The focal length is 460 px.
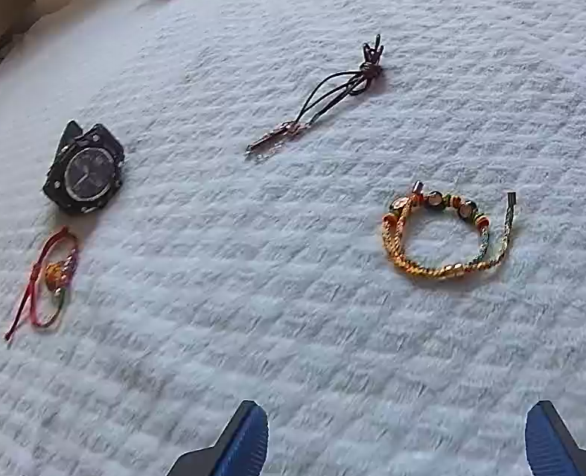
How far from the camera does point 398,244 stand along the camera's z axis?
0.20 m

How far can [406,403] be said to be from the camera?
6.29 inches

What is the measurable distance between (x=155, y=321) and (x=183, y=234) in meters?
0.06

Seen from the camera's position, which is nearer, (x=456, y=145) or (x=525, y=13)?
(x=456, y=145)

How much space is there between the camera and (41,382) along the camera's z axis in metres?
0.24

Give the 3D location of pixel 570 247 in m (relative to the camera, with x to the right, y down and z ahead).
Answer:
(0.119, 0.001, 0.173)

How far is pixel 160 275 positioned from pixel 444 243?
0.15 metres

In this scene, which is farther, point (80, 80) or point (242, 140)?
point (80, 80)

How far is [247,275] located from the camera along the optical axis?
0.730ft

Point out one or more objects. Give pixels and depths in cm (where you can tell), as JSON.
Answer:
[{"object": "metal pendant", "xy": [320, 106], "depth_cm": 28.8}, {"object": "black watch", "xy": [83, 169], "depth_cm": 30.6}, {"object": "charm", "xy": [48, 277], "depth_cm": 27.6}, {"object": "yellow beaded bracelet", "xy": [447, 236]}]

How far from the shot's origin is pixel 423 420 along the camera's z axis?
15.4 cm

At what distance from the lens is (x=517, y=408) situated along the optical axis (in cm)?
14.3

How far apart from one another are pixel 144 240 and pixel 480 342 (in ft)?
0.66

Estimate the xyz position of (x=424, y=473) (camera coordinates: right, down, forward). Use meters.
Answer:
(0.044, 0.083, 0.142)

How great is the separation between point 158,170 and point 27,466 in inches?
8.20

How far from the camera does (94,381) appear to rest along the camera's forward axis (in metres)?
0.22

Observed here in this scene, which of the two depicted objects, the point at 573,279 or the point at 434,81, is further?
the point at 434,81

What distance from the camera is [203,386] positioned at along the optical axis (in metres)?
0.19
